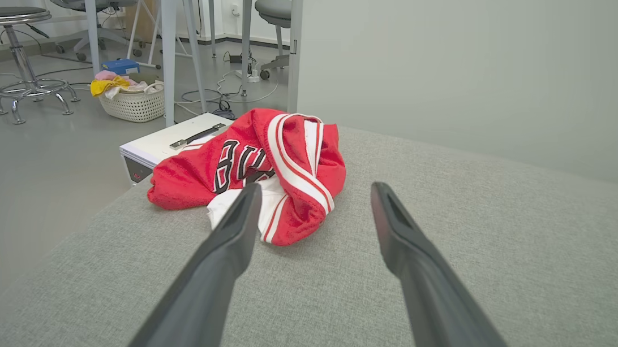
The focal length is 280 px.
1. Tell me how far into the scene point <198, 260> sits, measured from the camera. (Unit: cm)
7.1 cm.
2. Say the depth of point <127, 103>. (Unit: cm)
118.8 cm.
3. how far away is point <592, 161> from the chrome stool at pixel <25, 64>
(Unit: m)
2.074 m.
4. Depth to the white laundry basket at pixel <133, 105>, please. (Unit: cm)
118.6 cm.
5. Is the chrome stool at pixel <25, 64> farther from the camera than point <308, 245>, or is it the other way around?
The chrome stool at pixel <25, 64>.
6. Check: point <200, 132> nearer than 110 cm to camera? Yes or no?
Yes.
